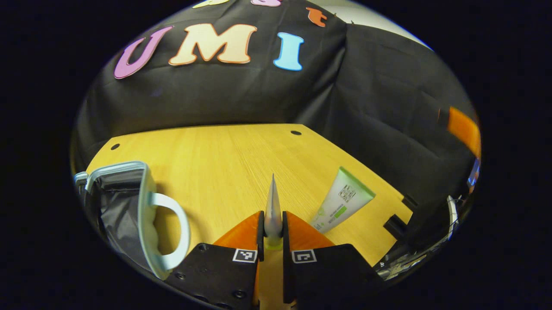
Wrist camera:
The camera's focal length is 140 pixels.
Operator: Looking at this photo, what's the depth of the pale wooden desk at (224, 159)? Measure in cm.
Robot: 36.0 cm.
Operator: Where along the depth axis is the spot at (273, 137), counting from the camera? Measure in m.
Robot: 0.540 m or so.
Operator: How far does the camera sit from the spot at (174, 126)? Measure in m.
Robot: It's 0.462 m away.
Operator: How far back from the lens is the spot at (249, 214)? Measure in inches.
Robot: 8.9 in, roughly.
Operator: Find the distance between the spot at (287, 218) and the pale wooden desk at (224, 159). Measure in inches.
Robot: Straight line: 11.5 in.
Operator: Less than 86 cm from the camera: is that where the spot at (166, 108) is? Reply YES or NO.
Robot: YES.
